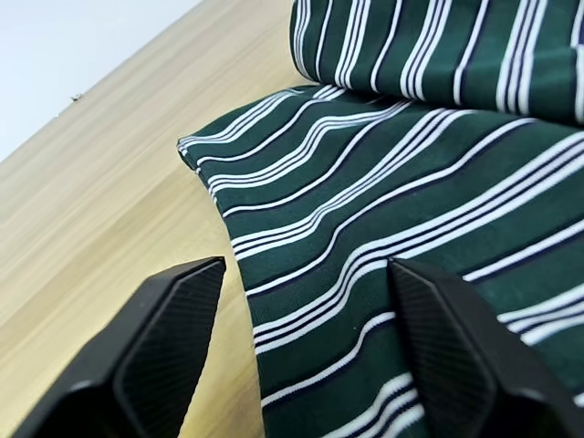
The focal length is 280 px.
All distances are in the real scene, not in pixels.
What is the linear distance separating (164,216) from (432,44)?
17.5 cm

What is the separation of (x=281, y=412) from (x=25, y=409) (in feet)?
0.463

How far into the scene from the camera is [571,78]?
0.091 metres

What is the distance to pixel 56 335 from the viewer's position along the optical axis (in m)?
0.156

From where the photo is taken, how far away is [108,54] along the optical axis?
500 mm

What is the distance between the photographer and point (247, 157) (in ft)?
0.542

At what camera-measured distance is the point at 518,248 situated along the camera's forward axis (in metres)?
0.081

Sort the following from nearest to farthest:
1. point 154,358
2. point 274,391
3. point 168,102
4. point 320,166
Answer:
point 154,358
point 274,391
point 320,166
point 168,102

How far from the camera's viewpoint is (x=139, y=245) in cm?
17.2

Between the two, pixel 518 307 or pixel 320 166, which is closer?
pixel 518 307

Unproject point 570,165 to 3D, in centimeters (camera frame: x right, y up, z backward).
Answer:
(8.0, 2.1, -8.0)

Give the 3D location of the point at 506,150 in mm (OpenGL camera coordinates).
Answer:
(70, 29, -92)

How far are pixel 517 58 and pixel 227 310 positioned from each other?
152 mm

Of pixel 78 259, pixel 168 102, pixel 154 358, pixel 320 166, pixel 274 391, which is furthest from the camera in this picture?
pixel 168 102

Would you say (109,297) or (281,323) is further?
(109,297)

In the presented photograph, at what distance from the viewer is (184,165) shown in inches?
8.12

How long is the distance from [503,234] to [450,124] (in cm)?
4.9

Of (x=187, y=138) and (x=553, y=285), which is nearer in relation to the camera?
(x=553, y=285)

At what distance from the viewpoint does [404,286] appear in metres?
0.079

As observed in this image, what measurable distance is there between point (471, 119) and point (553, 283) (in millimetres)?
64

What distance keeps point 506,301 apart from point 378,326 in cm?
3.6

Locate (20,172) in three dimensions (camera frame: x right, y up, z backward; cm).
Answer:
(-39.6, 9.2, -39.2)

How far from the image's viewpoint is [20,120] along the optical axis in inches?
18.31
